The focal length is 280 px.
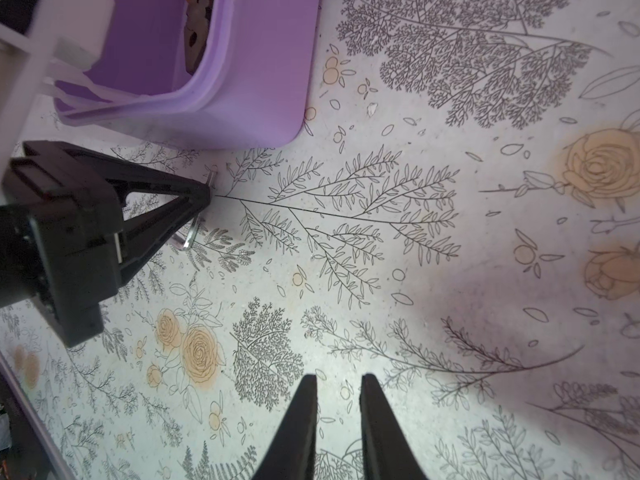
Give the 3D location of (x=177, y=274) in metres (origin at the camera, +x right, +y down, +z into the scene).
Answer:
(-0.112, 0.025, 0.229)

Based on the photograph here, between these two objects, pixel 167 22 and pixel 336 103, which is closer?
pixel 336 103

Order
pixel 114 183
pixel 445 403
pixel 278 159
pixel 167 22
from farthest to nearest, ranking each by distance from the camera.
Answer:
1. pixel 167 22
2. pixel 278 159
3. pixel 114 183
4. pixel 445 403

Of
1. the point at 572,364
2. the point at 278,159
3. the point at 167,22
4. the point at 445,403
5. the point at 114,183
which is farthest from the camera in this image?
the point at 167,22

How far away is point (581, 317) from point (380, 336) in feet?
0.277

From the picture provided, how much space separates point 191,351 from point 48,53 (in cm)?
17.8

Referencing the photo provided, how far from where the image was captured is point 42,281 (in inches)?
4.99

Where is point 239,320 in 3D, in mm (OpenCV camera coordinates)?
(-54, 51, 193)

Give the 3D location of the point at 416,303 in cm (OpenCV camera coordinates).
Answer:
(4.8, 2.9, 13.5)

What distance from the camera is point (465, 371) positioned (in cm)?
12.2

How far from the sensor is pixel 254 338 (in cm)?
18.5

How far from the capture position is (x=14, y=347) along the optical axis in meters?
0.382

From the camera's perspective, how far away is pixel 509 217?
117mm

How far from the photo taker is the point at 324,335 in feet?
0.523

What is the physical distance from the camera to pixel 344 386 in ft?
0.497

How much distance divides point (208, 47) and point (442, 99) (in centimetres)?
10.8

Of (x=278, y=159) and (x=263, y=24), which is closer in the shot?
(x=263, y=24)

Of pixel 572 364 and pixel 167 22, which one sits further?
pixel 167 22

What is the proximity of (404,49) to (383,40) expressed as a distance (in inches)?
0.58

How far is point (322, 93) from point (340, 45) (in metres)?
0.029

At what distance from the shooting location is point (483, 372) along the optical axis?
0.390 ft

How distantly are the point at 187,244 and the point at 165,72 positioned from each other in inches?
5.43

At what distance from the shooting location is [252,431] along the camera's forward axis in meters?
0.182
